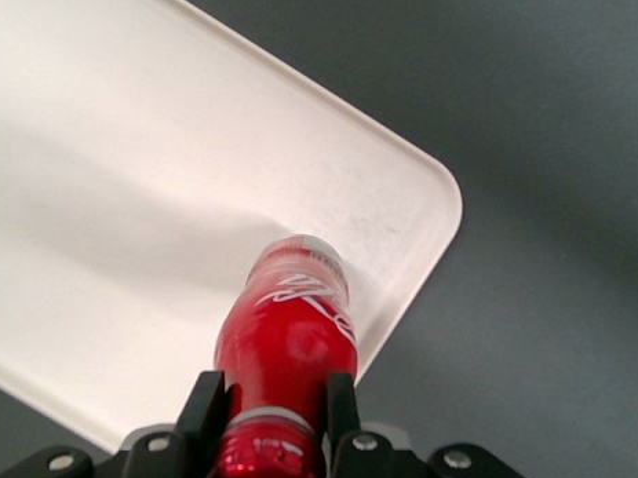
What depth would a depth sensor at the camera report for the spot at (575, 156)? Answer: The camera is 353 mm from the spot at (575, 156).
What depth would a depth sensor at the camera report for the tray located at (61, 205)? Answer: The camera is 334 mm from the tray located at (61, 205).
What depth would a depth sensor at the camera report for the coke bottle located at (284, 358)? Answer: The camera is 152 mm from the coke bottle located at (284, 358).
